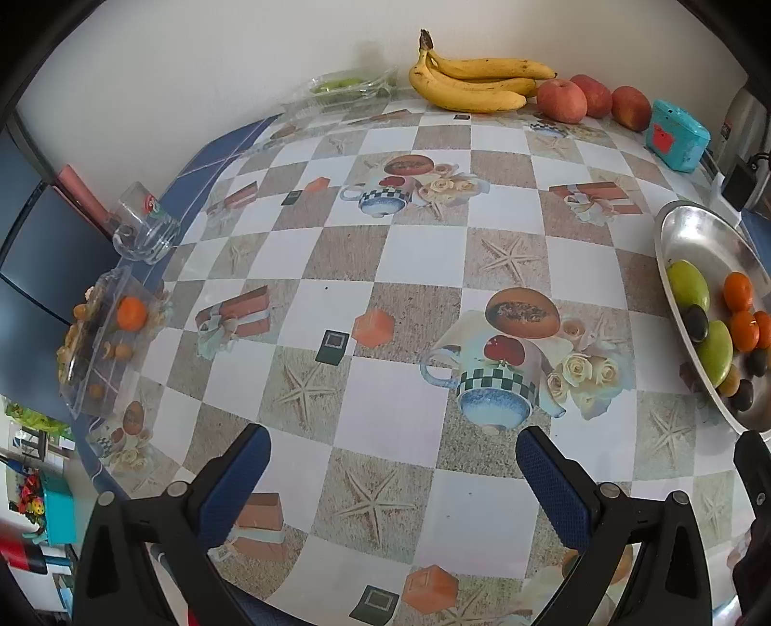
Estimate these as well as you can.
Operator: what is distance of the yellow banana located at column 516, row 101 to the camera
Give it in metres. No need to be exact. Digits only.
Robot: 0.27
